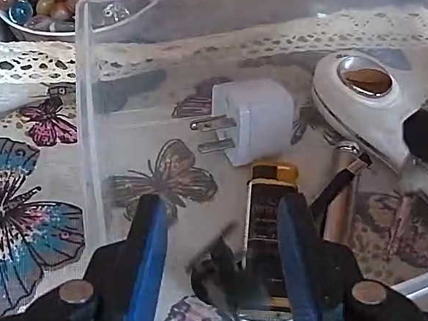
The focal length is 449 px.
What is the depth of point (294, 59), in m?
0.290
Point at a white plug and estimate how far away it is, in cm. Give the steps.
Position in the image: (249, 116)
Endpoints: (238, 80), (247, 164)
Size in the image = sqrt((247 - 238)^2 + (164 - 80)^2) = 84 px
Physical size: about 4.1 cm
Depth = focal length * physical size / size in the image = 449 * 4.1 / 84 = 21.9 cm
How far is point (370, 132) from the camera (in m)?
0.222
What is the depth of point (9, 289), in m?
0.161
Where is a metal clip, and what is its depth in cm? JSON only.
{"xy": [343, 199], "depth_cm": 19.9}
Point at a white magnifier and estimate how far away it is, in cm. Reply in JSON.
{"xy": [359, 99], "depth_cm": 22.1}
